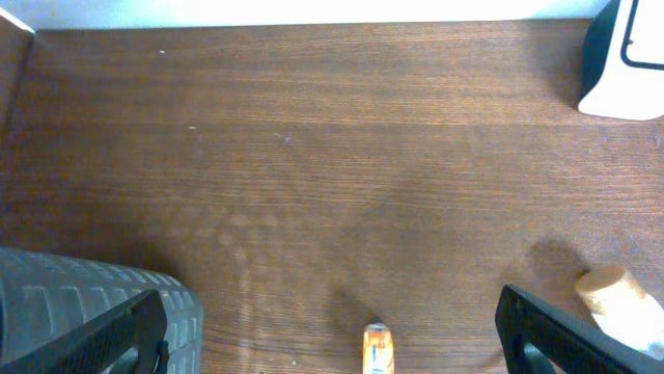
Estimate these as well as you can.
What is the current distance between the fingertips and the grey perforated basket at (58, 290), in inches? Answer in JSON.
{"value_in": 6.6}
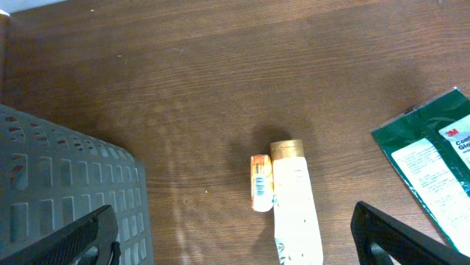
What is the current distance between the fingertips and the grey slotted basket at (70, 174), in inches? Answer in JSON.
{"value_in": 8.0}
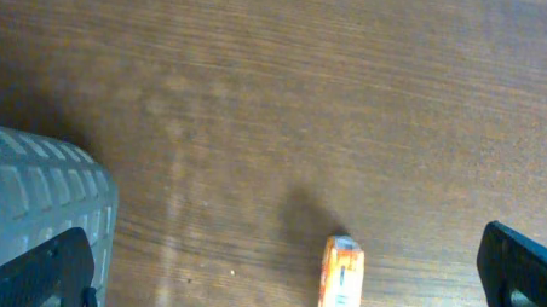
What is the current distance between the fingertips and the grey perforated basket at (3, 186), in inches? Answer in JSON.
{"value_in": 5.5}
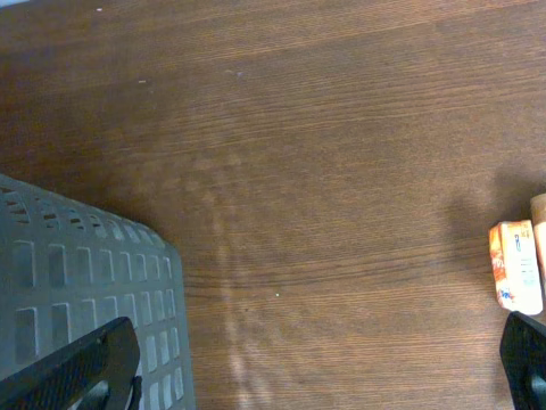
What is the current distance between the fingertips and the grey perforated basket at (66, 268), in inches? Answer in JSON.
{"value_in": 7.9}
